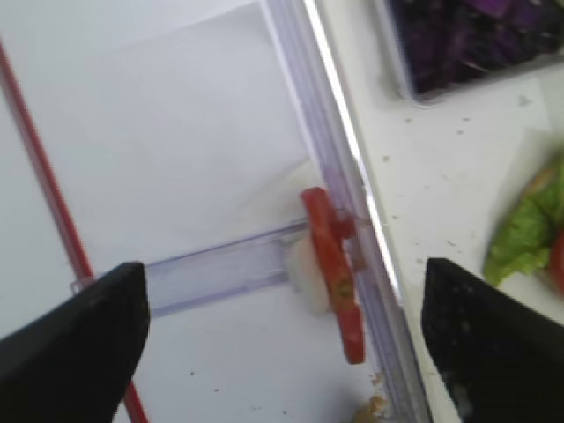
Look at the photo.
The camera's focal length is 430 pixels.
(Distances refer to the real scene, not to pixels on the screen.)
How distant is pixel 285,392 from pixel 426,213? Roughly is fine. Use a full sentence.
The real-world distance between pixel 426,213 and pixel 285,392 is approximately 146 mm.
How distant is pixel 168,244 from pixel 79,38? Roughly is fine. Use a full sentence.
The real-world distance between pixel 79,38 and pixel 168,244 is approximately 130 mm.
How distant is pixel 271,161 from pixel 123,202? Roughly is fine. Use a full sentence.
The real-world distance between pixel 123,202 and pixel 271,161 is approximately 94 mm.
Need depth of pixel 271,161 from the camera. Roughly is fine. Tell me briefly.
Pixel 271,161 sits 257 mm from the camera.
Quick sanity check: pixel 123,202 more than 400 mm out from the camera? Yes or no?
no
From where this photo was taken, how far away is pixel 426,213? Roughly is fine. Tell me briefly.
The photo places pixel 426,213 at a depth of 258 mm.
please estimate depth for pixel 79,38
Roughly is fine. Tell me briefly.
Looking through the camera, pixel 79,38 is about 250 mm away.
